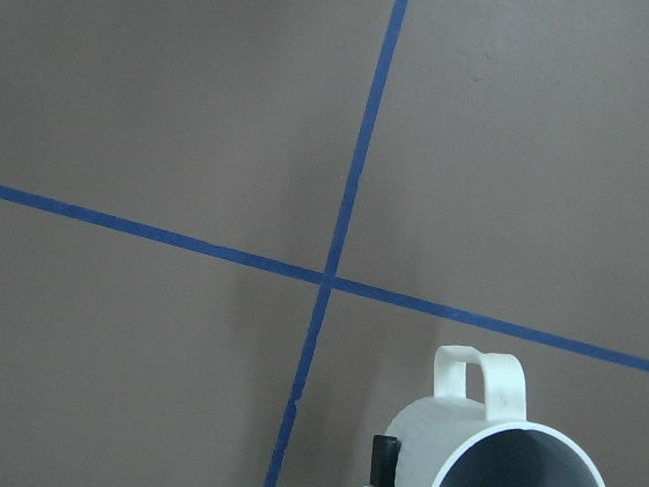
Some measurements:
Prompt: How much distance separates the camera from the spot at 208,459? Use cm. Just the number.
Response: 42.8

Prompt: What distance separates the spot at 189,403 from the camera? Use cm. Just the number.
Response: 42.5

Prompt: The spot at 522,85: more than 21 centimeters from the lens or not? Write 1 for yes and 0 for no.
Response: 1

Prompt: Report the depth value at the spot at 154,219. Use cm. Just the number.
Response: 41.9

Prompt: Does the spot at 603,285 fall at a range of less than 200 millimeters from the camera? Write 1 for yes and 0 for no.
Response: 0

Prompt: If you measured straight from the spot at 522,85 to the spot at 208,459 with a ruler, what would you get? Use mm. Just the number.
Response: 391

